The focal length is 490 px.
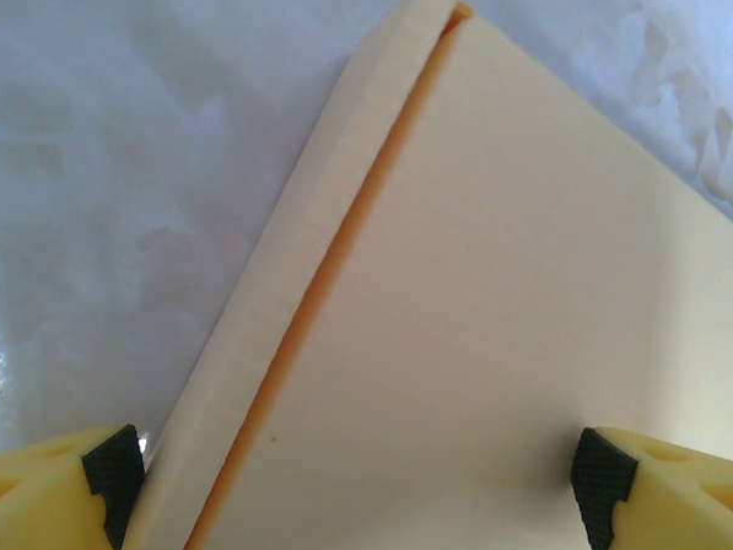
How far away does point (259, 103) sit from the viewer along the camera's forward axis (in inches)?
3.91

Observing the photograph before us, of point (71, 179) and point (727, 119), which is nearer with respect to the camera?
point (71, 179)

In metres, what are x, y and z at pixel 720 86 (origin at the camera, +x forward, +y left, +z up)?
(0.141, -0.102, 0.055)

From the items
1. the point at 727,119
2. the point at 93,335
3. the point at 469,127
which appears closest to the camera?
the point at 469,127

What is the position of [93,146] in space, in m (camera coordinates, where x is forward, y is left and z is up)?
(0.090, 0.052, 0.025)

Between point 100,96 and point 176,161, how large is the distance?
0.058 feet

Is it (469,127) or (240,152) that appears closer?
(469,127)

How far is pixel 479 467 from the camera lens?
87mm

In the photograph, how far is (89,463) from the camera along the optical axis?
0.076 m

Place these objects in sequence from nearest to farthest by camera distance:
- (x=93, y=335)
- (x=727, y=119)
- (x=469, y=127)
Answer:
(x=469, y=127)
(x=93, y=335)
(x=727, y=119)

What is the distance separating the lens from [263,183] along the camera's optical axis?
102 millimetres

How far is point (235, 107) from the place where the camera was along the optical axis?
3.85 inches

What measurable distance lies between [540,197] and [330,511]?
6.3 centimetres

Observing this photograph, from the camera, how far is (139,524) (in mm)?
77

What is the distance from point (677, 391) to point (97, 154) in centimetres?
12.7

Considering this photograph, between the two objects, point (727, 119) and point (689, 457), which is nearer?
point (689, 457)

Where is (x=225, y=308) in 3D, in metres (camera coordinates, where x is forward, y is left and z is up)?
(0.103, 0.030, -0.007)

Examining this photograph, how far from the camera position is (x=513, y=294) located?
0.084m

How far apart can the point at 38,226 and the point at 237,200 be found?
38 mm

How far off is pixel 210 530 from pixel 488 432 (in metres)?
0.049

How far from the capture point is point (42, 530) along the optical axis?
0.065 m

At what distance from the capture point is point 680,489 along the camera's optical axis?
0.068 m

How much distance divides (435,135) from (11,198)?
0.078m
